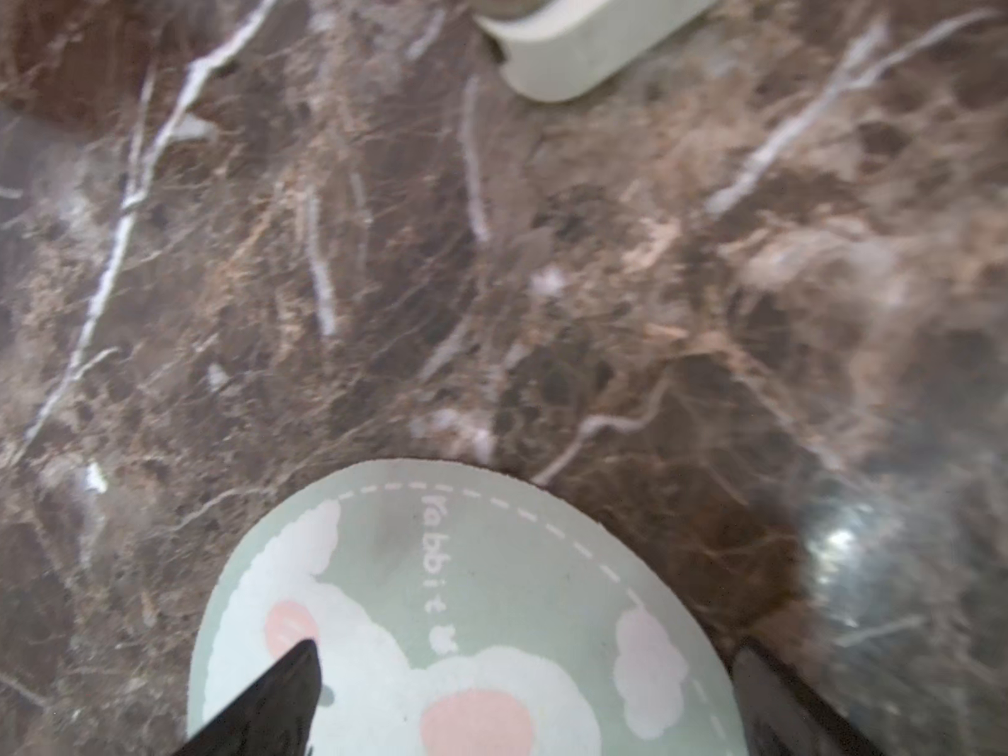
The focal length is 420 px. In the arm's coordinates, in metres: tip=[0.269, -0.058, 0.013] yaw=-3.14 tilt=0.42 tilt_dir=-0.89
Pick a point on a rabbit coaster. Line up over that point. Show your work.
Rabbit coaster: at (446, 589)
Where the gripper would land: (533, 597)
Gap right in the picture ≈ -0.023 m
Gap up in the picture ≈ -0.002 m
Picture right, in the arm's axes = (cos(yaw), sin(yaw)) = (cos(-3.14), sin(-3.14)) = (-1.000, -0.002)
Picture up, in the arm's axes = (-sin(yaw), cos(yaw)) = (0.002, -1.000)
Move = gap right × picture right + gap up × picture up = -0.023 × (-1.000, -0.002) + (-0.002) × (0.002, -1.000) = (0.023, 0.002) m
New position = tip + move = (0.269, -0.058) + (0.023, 0.002) = (0.292, -0.056) m
Distance to move = √(0.023² + 0.002²) = 0.023 m
Lined up before the move (within 0.02 m)? 0.023 ≥ 0.02, so no
